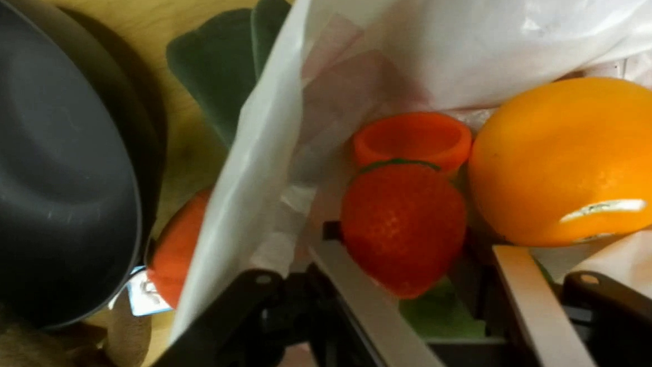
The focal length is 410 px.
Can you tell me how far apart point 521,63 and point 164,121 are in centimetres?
17.6

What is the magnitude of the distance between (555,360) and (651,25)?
14.2 centimetres

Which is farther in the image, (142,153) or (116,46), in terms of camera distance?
(116,46)

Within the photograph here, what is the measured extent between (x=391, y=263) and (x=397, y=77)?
0.310ft

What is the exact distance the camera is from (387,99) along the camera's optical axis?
0.193 m

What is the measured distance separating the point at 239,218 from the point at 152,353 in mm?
247

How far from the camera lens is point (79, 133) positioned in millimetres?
228

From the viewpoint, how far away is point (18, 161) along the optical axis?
0.240 m

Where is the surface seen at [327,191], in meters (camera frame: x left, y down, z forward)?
(-0.001, 0.004, 0.188)

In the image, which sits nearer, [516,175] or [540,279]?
[540,279]

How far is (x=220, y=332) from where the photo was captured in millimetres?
92

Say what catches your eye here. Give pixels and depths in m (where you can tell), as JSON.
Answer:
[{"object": "red-orange ring-like cup", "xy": [415, 141]}, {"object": "orange fruit", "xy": [576, 160], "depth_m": 0.143}, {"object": "red strawberry", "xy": [403, 227], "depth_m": 0.128}]

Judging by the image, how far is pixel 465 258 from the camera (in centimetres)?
15.0

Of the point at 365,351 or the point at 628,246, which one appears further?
the point at 628,246

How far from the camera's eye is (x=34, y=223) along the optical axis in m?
0.247

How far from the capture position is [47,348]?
0.675ft

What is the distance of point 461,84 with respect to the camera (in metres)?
0.183

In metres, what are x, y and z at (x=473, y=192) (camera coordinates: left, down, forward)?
(-0.064, 0.004, 0.178)
